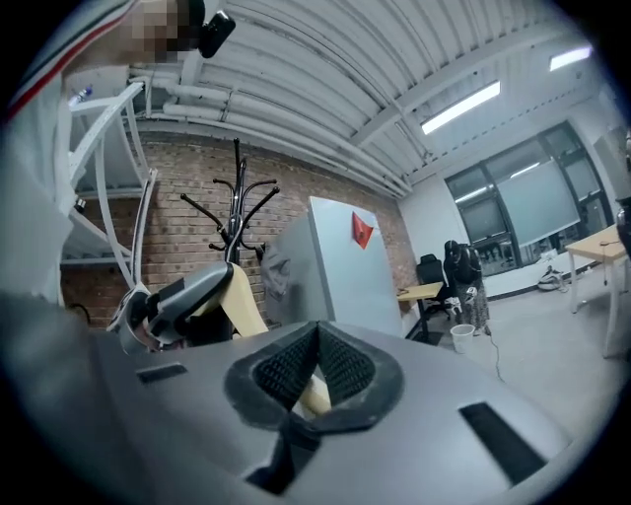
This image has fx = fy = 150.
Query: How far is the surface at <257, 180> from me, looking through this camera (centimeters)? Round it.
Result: 119 centimeters
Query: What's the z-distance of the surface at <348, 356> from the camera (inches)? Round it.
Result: 3 inches
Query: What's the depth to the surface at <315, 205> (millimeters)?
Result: 595 millimeters
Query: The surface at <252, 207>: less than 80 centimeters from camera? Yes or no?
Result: no
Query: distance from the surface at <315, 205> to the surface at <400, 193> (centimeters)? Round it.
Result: 287 centimeters
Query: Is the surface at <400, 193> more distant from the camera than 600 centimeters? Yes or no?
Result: no
